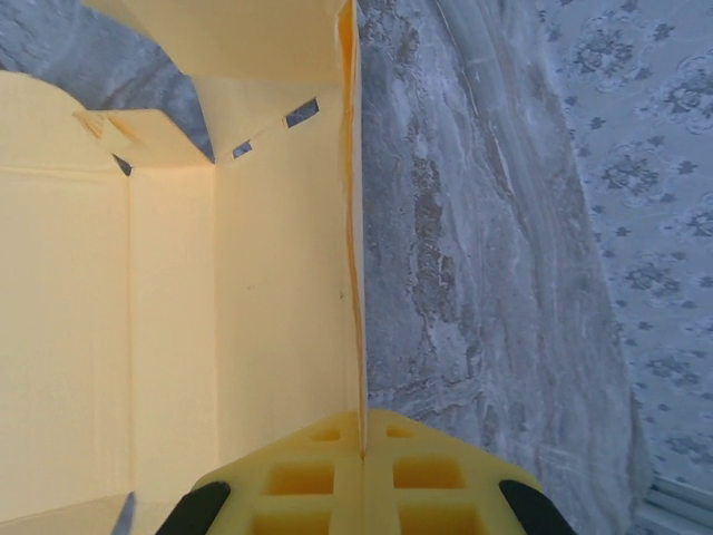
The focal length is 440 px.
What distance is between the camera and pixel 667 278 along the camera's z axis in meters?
0.438

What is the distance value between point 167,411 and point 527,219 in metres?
0.317

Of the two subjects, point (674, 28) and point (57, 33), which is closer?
point (57, 33)

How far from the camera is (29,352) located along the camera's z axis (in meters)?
0.171

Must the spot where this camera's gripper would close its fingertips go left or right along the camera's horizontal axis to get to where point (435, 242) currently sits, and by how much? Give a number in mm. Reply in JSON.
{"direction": "right", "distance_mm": 55}

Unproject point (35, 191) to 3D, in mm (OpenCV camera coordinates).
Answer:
(-131, -31, 174)

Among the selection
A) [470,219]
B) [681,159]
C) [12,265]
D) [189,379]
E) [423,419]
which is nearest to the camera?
[12,265]

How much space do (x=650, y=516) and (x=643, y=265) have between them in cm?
34.9

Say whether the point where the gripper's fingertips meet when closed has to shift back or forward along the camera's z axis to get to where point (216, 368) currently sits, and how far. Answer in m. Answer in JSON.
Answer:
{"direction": "forward", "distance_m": 0.108}

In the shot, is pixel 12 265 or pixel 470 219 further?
pixel 470 219

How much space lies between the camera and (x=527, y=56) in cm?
37.9

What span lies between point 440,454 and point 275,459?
1.07 inches

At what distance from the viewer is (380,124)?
28.6 cm

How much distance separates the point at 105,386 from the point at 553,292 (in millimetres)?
363

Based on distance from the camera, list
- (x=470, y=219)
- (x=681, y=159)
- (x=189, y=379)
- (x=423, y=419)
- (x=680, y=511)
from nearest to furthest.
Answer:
(x=189, y=379) → (x=423, y=419) → (x=470, y=219) → (x=681, y=159) → (x=680, y=511)

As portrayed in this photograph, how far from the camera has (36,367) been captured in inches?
6.77

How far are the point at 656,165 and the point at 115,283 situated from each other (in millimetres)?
447

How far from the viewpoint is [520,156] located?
373 millimetres

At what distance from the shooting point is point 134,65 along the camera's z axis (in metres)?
0.202

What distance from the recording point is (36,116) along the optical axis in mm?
171

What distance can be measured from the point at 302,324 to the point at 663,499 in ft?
2.089

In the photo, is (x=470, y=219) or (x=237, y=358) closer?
(x=237, y=358)

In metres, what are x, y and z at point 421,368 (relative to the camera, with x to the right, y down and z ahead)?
(0.045, 0.071, 0.308)

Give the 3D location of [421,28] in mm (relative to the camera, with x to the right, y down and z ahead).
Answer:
(45, -170, 306)

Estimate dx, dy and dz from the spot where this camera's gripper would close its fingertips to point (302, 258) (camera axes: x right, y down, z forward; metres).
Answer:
(-0.020, -0.039, 0.055)

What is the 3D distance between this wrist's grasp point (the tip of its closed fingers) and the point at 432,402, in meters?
0.236

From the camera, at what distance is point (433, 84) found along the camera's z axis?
0.314 m
